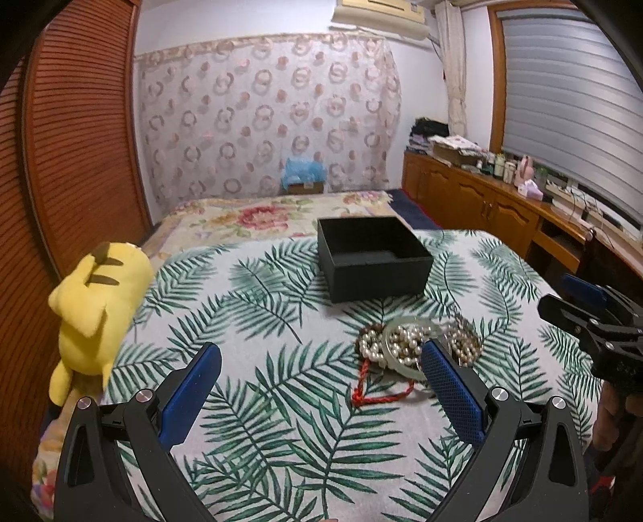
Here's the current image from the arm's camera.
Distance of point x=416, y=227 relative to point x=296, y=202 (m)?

0.67

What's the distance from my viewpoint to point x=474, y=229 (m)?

1.42

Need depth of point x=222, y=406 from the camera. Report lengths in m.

0.18

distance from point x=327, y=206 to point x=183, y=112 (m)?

1.52

